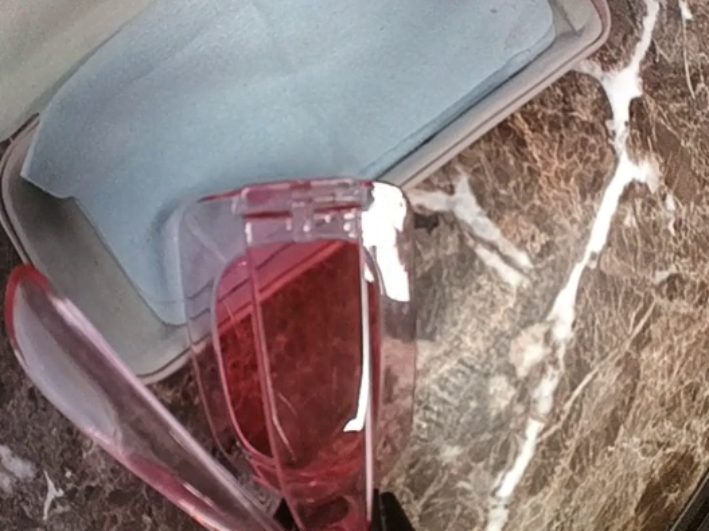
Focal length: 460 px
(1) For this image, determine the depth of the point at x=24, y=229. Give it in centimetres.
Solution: Approximately 10.1 centimetres.
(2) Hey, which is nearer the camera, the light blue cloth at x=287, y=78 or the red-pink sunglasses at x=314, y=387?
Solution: The red-pink sunglasses.
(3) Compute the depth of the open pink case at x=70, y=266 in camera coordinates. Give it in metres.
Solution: Approximately 0.103 metres.
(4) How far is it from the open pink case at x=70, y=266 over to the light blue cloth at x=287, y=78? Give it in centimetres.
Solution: Approximately 7.2 centimetres.
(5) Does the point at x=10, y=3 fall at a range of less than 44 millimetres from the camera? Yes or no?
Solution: No.
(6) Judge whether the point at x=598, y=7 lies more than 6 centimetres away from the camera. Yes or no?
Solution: Yes.
